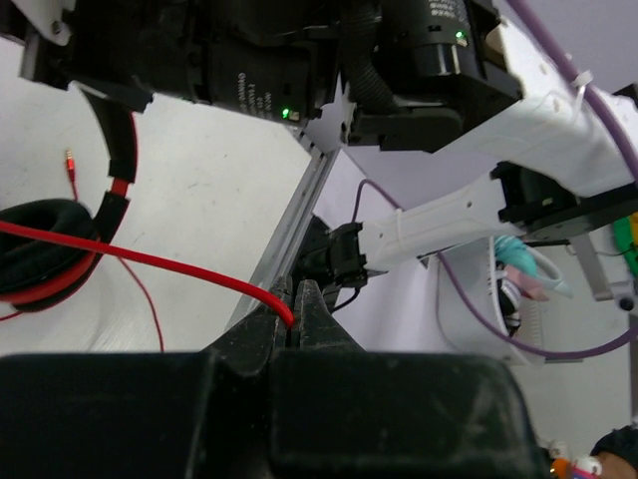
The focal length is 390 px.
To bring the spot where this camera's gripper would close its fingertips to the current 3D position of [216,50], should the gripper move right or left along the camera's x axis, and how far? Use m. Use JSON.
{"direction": "left", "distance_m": 0.038}

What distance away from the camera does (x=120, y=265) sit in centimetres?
43.8

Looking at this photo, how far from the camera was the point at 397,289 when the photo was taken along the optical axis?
823 mm

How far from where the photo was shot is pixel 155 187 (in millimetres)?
494

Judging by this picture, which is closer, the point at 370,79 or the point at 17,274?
the point at 370,79

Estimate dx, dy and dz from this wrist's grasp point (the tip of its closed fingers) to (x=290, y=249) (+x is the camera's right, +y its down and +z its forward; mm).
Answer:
(-29, -6, 492)

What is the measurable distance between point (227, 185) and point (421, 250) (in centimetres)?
29.2

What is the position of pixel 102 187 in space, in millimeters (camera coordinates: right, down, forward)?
(-241, -65, 447)

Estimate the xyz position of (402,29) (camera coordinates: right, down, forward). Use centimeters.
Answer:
(4.1, -9.6, 17.4)

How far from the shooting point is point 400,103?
0.179 m

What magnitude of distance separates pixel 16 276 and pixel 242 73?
19.7cm

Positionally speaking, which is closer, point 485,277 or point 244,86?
point 244,86

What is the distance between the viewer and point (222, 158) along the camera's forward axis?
58.5 cm

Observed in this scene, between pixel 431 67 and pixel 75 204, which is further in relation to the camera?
pixel 75 204

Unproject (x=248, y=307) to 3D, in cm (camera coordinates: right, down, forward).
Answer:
(-8.9, 9.1, 55.4)

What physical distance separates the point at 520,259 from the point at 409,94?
0.837 m

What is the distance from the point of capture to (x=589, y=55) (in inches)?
20.59

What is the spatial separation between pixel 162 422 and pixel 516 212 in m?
0.407

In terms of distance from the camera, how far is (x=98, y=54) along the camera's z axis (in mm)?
184

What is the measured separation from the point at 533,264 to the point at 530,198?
2.044ft

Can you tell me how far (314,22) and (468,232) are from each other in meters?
0.331

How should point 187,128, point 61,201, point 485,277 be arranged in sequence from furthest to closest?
point 485,277 > point 187,128 > point 61,201

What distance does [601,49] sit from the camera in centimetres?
51.4

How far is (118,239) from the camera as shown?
445 millimetres

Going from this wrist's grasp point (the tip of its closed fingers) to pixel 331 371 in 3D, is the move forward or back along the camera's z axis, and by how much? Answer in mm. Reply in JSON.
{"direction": "back", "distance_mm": 116}

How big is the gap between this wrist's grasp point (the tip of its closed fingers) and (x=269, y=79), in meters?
0.098

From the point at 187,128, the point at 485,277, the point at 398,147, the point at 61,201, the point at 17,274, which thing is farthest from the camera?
the point at 485,277
